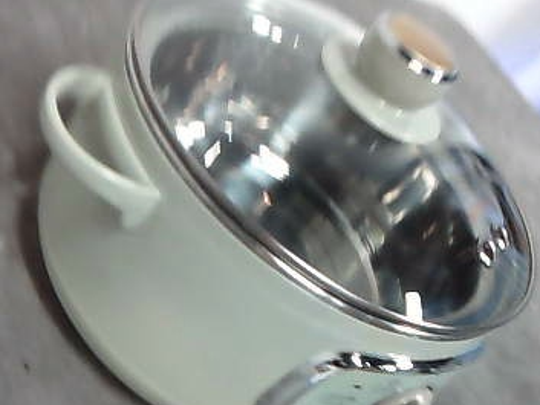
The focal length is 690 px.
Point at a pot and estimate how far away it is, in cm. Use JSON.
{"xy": [361, 268], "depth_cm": 41.5}
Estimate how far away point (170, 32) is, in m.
0.332
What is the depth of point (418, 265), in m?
0.384
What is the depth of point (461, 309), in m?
0.327
